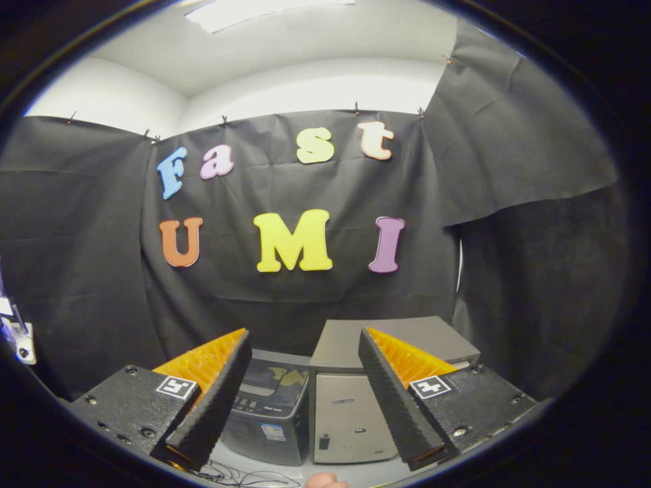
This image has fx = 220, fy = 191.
Checking: how far is the surface at column 336, row 91 from the surface at column 222, row 125? (Unit: cm) A rough figure will do. Number only.
=> 78
Estimate the real-world distance between the surface at column 228, row 271 and the surface at column 317, row 240. (Unit: cm) A rough figure will do. Number only.
=> 49
what is distance of the surface at column 222, row 125 to the camera
(Unit: cm) A rough figure will do. Number only.
=> 107
How far from the camera would you say the surface at column 317, row 240 is? (Unit: cm) A rough figure will do. Number only.
=> 99
I need the actual distance from the surface at column 187, row 242 to the surface at column 326, row 121, not the on-screen one. (Unit: cm) A rough figure will do. Number only.
=> 110
How far is the surface at column 326, row 121 from where the picture was taken? (Unit: cm) A rough figure will do. Number only.
=> 104
